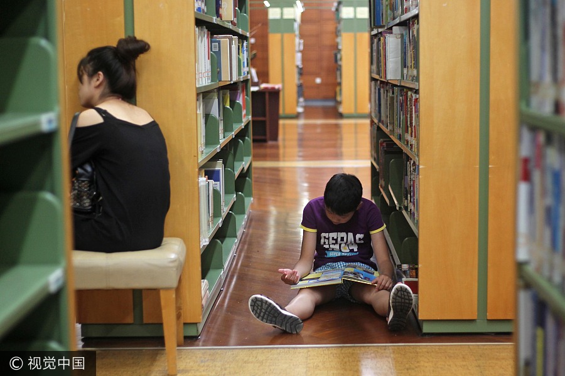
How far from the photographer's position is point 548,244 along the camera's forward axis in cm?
158

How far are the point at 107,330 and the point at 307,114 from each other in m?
13.1

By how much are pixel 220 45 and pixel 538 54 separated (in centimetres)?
273

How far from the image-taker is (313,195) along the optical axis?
6.72 m

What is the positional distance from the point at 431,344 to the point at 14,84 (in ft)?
7.13

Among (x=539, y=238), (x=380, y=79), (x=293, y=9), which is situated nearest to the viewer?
(x=539, y=238)

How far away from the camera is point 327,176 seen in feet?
25.3

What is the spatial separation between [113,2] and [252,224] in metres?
2.99

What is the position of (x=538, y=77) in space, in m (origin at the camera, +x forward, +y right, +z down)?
(1.61, 0.60, -0.26)

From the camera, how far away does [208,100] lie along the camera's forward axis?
161 inches

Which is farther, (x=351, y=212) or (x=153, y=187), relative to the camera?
(x=351, y=212)

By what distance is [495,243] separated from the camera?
3.10 metres

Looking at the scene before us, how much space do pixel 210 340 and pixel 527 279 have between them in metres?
1.87

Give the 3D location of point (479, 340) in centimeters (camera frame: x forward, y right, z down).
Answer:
(314, 90, 69)

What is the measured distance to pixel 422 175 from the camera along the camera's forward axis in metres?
3.06

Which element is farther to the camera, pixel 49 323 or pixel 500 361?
pixel 500 361

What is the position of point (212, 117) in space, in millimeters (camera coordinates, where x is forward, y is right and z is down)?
(3861, -391, -395)

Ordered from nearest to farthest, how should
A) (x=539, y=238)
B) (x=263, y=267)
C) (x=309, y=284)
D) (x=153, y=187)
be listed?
1. (x=539, y=238)
2. (x=153, y=187)
3. (x=309, y=284)
4. (x=263, y=267)

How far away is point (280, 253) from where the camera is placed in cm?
483

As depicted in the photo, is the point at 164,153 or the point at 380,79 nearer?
the point at 164,153

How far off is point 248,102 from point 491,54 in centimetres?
336

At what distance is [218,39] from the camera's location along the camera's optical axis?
4.12 metres

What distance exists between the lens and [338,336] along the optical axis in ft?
10.6
